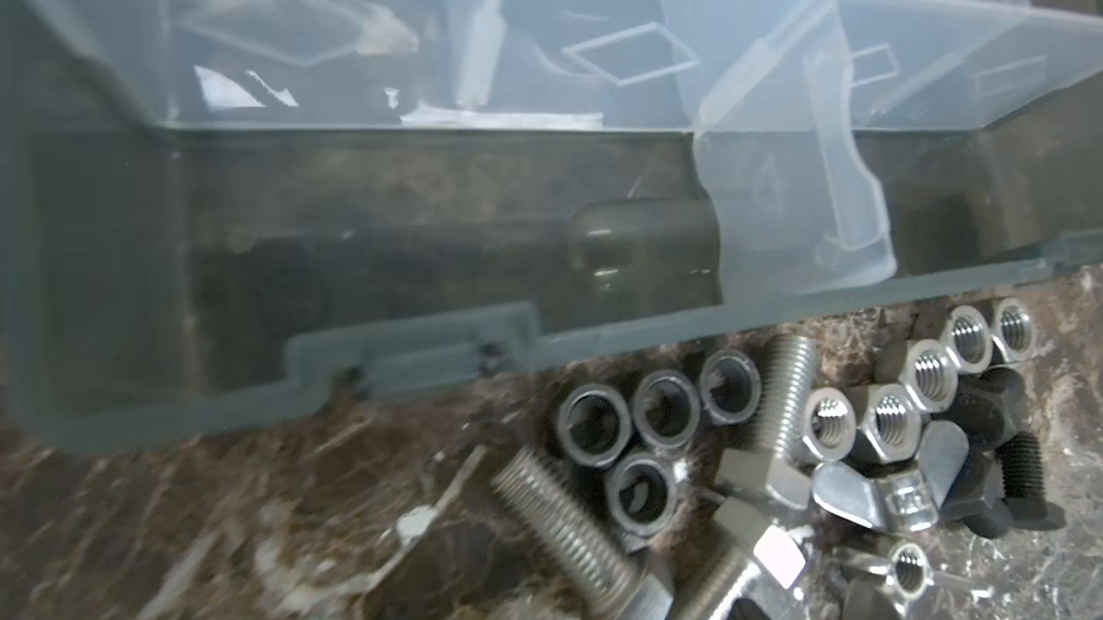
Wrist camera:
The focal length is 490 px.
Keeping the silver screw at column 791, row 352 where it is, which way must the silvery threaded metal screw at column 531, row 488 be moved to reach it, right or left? right
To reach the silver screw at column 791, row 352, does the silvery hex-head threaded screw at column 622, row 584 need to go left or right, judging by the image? right
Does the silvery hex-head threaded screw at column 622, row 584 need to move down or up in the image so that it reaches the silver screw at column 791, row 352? up
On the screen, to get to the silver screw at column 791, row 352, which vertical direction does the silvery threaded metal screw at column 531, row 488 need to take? up
